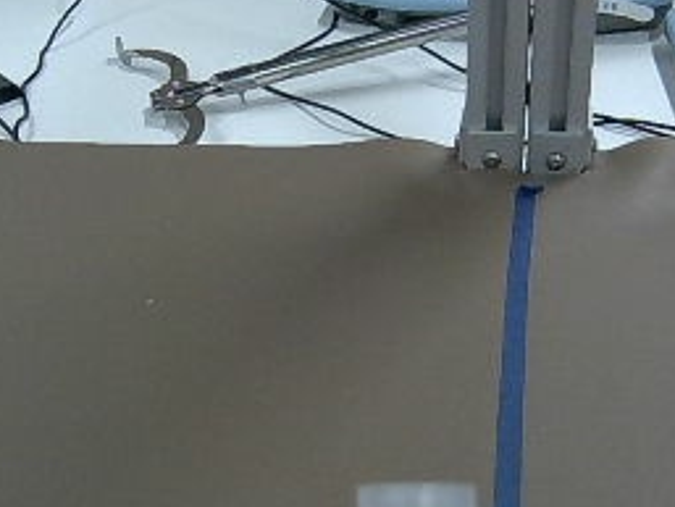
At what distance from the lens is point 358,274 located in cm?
57.6

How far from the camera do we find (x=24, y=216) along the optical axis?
64.1cm

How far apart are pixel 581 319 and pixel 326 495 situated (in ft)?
0.508

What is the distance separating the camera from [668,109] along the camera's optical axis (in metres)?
0.878

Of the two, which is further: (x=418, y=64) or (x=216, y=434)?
(x=418, y=64)

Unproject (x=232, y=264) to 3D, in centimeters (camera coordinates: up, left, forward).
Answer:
(-0.5, 5.1, 59.1)

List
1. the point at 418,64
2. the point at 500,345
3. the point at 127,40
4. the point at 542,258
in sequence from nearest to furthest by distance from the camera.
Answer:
the point at 500,345 → the point at 542,258 → the point at 418,64 → the point at 127,40

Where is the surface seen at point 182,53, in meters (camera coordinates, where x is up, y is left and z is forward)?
(0.172, 0.134, 1.062)

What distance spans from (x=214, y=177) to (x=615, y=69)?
0.398 m

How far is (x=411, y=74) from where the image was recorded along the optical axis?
0.978 metres

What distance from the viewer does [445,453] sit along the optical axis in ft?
1.538

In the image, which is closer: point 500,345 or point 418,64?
point 500,345

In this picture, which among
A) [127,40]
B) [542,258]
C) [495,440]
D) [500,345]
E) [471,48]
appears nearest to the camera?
[495,440]

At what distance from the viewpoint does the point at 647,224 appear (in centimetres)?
60.1

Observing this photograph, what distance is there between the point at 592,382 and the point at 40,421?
229mm

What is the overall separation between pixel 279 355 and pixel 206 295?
6.1 cm

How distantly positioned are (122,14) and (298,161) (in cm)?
53.2

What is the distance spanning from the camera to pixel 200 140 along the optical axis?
2.992ft

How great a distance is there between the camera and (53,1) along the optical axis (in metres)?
1.185

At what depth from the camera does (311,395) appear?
50.2cm

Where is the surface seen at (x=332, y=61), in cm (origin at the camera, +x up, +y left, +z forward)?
(15.0, 0.4, 96.5)

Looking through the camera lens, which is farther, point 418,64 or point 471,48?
point 418,64

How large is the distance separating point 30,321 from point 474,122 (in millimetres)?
247
